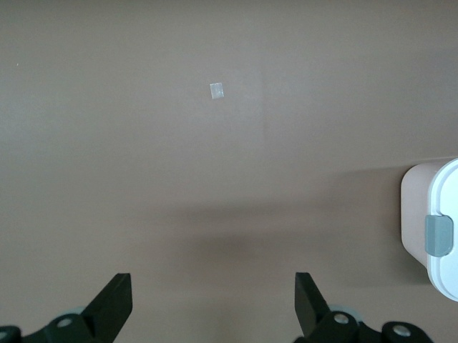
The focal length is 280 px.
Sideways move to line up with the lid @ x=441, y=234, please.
332 mm to the right
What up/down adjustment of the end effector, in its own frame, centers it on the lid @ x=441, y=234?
52 mm down
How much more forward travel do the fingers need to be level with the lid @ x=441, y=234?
255 mm
